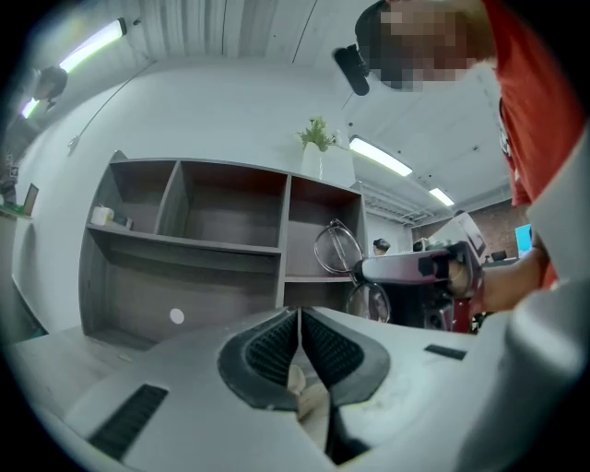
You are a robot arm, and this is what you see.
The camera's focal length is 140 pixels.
> 88 centimetres: is the small plant farther than that from the camera? (Y/N)
N
> Give me the depth of the surface at column 370, row 221. No need to be exact. Don't use digits.
Three hundred seventy-three centimetres
> For my depth test, please say which of the surface at column 213, row 319 and the surface at column 182, row 134 is the farther object.
The surface at column 182, row 134
